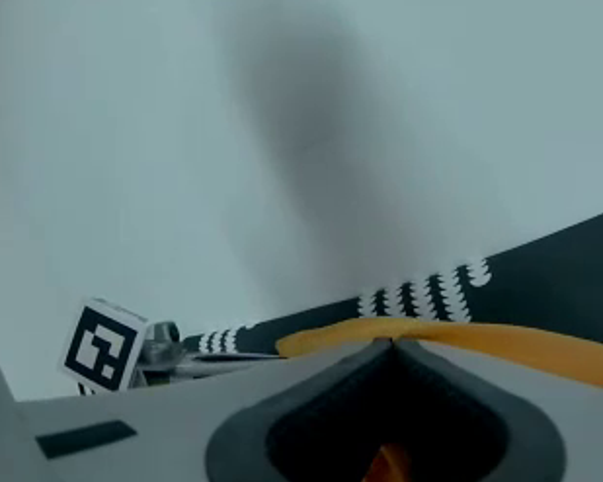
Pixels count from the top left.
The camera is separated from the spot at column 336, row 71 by 47.5 cm.
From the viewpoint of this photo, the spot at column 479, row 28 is 34.4 cm away.
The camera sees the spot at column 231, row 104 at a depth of 58.7 cm.
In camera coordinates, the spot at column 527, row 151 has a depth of 41.1 cm.
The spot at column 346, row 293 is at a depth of 73.4 cm.
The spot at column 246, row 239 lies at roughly 75.4 cm from the camera.
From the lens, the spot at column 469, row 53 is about 37.2 cm away.
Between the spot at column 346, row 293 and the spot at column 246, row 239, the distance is 27.9 cm.
